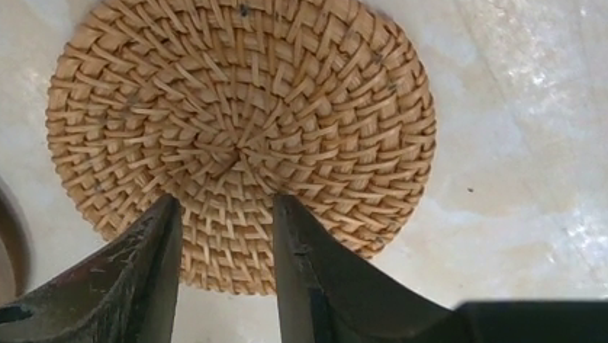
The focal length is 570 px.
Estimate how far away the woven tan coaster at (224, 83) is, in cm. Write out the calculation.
True size ≈ 9.6 cm
Edge pixels: (75, 35), (409, 214)
Size in pixels = √((409 − 75)² + (214 − 35)²) = 379 px
Distance from the camera = focal length × true size / size in pixels = 570 × 9.6 / 379 = 14.4 cm
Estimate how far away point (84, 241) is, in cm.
17.4
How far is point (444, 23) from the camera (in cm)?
13.2
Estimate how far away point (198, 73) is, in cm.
13.9
